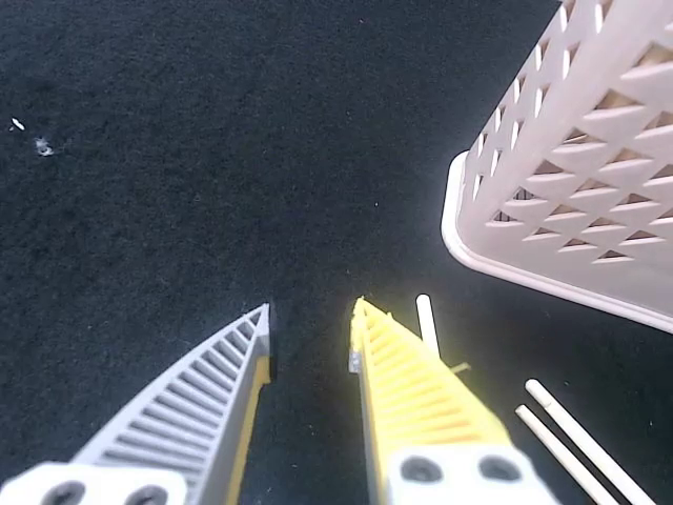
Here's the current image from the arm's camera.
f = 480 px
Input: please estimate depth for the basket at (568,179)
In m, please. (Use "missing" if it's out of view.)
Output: Roughly 0.166 metres.
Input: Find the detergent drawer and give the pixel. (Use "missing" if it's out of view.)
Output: missing
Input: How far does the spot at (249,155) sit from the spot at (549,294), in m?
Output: roughly 0.151 metres
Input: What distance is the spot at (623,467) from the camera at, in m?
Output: It's about 0.182 metres away.
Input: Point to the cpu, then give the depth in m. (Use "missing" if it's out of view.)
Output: missing
